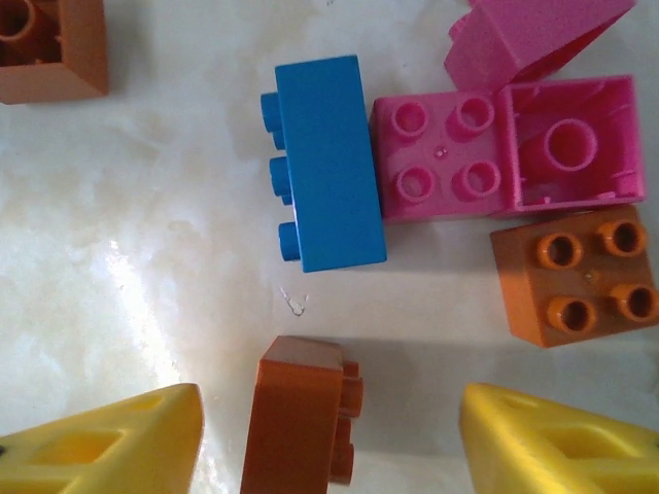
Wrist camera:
Suppose a coordinate system puts the blue brick at column 324, row 165 at a lower x than the upturned pink brick at column 566, row 144. Toward which image side, left or right, does x increase? right
Counting objects from the left edge of the photo, would the upturned pink brick at column 566, row 144 be counted before the blue brick at column 324, row 165? no
If the image is read out row by row starting from the top, is the orange-brown brick at column 299, row 417 reached before the blue brick at column 324, row 165? no
